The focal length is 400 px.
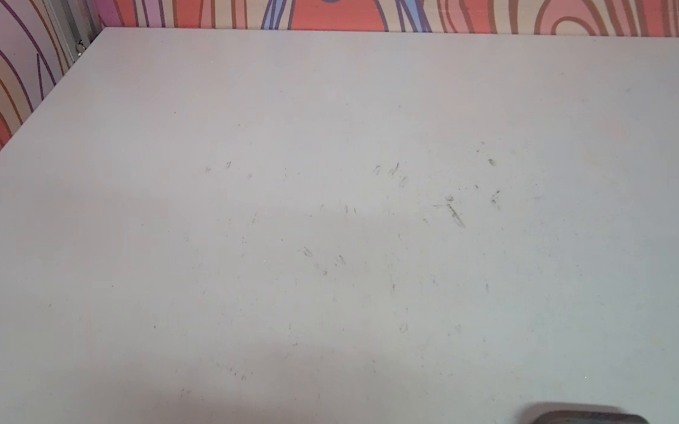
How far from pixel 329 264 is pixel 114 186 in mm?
147

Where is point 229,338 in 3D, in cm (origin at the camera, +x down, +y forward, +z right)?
(5.6, 18.0, -5.2)

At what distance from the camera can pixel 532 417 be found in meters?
0.175

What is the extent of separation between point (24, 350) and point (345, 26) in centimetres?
38.6

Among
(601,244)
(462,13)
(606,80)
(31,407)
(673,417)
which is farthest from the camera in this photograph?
(462,13)

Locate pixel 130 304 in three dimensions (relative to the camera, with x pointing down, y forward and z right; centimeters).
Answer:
(4.4, 18.5, -10.6)

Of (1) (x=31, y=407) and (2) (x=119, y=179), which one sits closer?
(1) (x=31, y=407)

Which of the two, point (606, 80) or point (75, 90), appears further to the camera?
point (606, 80)

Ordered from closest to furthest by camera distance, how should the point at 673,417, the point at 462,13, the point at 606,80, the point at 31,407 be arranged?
the point at 31,407 → the point at 673,417 → the point at 606,80 → the point at 462,13

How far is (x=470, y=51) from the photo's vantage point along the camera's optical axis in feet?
1.236

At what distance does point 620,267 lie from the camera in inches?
9.17

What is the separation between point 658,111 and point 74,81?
439 mm

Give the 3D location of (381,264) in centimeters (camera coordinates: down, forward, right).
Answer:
(2.6, 21.9, 1.9)

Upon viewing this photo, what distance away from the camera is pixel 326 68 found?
34.7 centimetres

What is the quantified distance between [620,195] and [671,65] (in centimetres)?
16.6

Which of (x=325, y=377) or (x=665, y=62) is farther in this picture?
(x=665, y=62)

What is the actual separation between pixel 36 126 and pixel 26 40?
0.439 ft

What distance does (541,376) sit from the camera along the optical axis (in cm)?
18.8

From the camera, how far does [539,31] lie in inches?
17.22

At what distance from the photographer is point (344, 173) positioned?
0.865 ft

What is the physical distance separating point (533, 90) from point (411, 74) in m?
0.085

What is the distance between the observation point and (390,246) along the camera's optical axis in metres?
0.227

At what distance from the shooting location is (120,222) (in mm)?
220
